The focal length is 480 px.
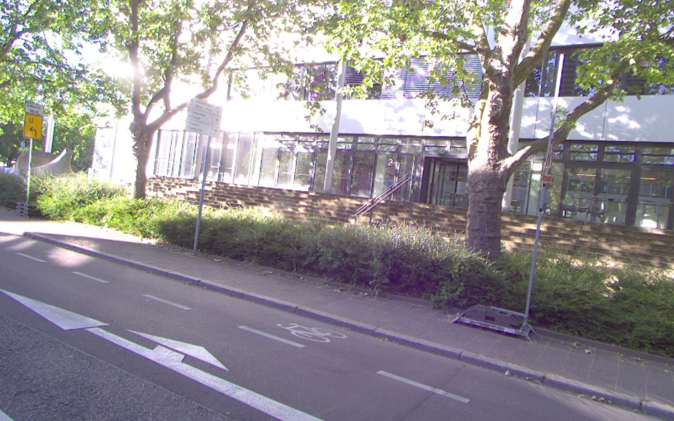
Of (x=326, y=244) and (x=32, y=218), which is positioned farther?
(x=32, y=218)

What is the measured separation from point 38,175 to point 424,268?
1582cm

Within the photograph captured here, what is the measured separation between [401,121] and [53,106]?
56.9 ft

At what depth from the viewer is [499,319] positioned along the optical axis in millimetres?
7159

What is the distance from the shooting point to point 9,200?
54.3 feet

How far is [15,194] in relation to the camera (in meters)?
16.1

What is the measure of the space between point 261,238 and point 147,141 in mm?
5878

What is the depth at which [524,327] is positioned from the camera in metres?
7.39

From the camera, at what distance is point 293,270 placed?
33.3ft

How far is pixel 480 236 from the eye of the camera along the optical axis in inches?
340

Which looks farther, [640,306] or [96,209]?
[96,209]

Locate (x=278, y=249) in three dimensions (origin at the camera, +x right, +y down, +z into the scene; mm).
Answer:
(-1250, 811, 10270)

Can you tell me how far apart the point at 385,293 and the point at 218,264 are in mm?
4018

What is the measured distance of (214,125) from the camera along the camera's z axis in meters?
11.3

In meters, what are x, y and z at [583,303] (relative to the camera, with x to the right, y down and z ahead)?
(3.82, 1.39, 7.37)

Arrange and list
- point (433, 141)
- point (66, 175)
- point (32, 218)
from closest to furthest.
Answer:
point (32, 218)
point (66, 175)
point (433, 141)

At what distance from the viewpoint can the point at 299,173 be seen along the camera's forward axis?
30533 mm

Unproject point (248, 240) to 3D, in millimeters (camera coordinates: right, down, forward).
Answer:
(-2030, 664, 10908)

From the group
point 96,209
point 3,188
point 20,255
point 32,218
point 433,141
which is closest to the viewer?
point 20,255

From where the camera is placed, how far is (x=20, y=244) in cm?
1051

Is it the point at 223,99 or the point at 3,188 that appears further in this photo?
the point at 223,99

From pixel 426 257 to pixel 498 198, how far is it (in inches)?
64.9

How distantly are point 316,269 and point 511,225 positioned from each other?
27.4 feet
